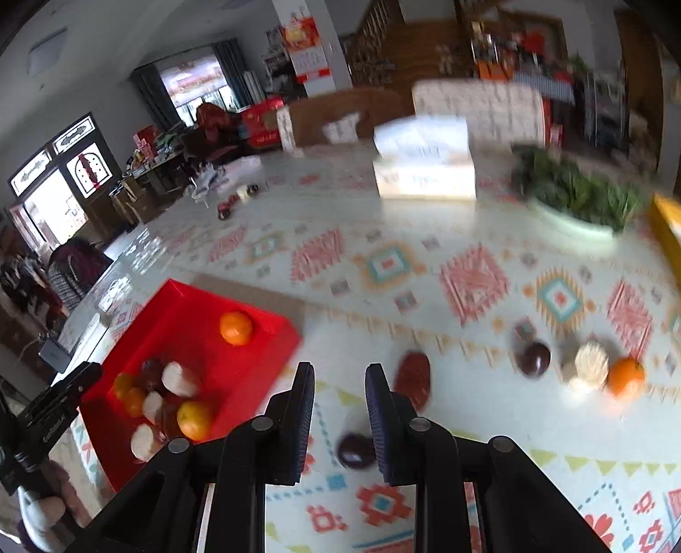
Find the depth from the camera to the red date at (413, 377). 0.169 metres
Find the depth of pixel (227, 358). 0.248 metres
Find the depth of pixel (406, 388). 0.167 metres
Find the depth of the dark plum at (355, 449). 0.150 metres
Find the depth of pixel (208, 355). 0.258 metres
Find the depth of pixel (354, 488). 0.142 metres
